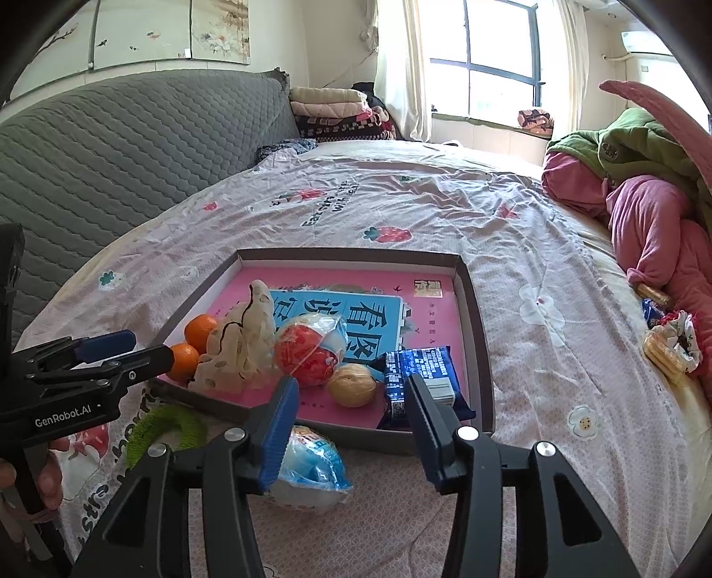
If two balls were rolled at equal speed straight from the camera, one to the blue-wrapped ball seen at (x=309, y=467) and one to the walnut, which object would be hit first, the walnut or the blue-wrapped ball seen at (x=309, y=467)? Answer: the blue-wrapped ball
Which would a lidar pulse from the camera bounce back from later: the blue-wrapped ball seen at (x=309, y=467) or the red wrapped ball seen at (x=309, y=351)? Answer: the red wrapped ball
